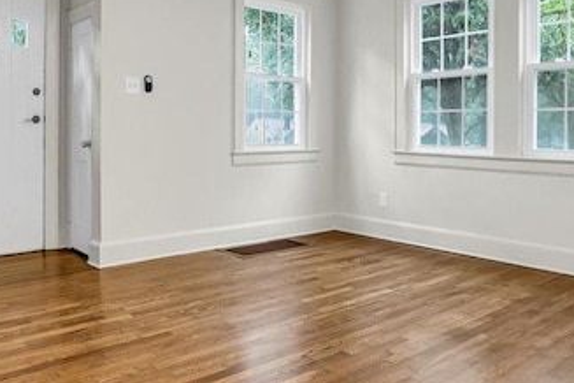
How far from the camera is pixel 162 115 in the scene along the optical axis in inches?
170

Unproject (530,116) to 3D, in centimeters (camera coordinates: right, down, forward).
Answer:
(182, -59, 447)

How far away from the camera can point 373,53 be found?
17.5 feet

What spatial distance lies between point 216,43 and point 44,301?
8.24 ft

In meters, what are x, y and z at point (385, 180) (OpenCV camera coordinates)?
(0.89, -0.13, 5.39)

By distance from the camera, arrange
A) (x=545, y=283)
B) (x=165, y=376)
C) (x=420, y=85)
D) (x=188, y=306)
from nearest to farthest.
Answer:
1. (x=165, y=376)
2. (x=188, y=306)
3. (x=545, y=283)
4. (x=420, y=85)

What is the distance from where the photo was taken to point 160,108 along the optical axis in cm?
430

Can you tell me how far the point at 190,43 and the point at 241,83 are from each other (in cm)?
61

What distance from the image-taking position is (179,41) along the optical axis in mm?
4366

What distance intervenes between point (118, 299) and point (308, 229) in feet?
8.22

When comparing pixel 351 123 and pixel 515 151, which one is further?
pixel 351 123

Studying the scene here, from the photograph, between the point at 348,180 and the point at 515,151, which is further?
the point at 348,180

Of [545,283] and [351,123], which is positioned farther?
[351,123]

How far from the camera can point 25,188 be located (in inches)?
169

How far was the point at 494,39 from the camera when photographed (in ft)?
14.9

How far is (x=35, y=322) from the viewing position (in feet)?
9.52

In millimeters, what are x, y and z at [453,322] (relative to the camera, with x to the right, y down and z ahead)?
(861, 673, 3203)

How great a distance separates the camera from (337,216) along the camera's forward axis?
19.1ft

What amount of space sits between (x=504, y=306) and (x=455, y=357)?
93 centimetres

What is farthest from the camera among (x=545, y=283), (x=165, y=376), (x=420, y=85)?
(x=420, y=85)

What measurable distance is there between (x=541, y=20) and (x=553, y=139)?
35.5 inches

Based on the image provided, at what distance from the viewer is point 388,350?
9.10 ft

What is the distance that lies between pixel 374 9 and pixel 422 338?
133 inches
